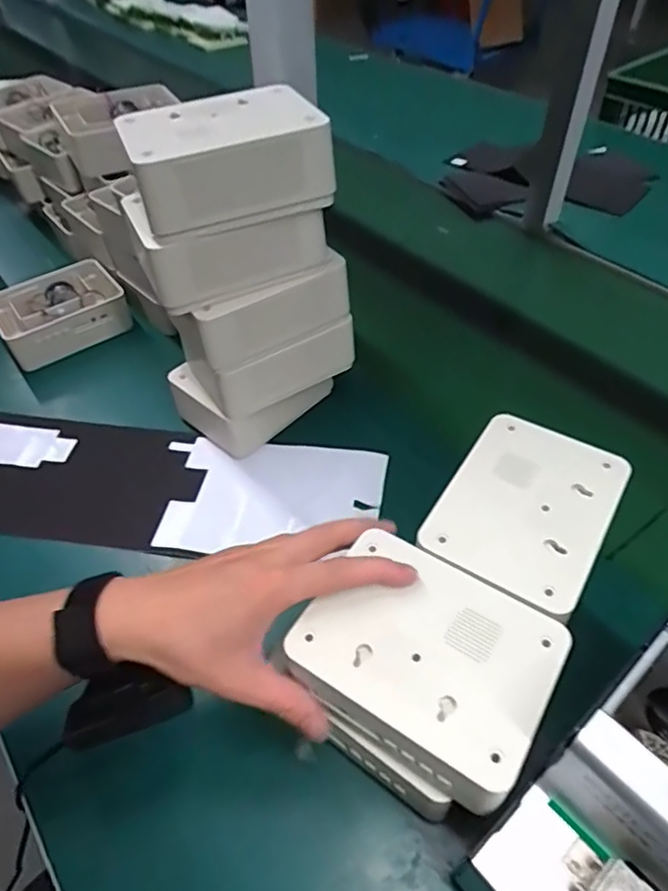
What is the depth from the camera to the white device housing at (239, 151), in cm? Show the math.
Opposite edges: (133, 172), (331, 133)
Real size parallel to the image plane ≈ 15.2 cm
Apparent size = √((331 - 133)² + (172 - 133)²) = 202 px
Focal length ≈ 580 px
Depth = focal length · real size / apparent size = 580 · 15.2 / 202 = 43.6 cm
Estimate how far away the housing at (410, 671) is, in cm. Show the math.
Opposite edges: (300, 614), (532, 742)
Real size parallel to the image plane ≈ 15.7 cm
Apparent size = √((532 - 300)² + (742 - 614)²) = 265 px
Depth = focal length · real size / apparent size = 580 · 15.7 / 265 = 34.4 cm
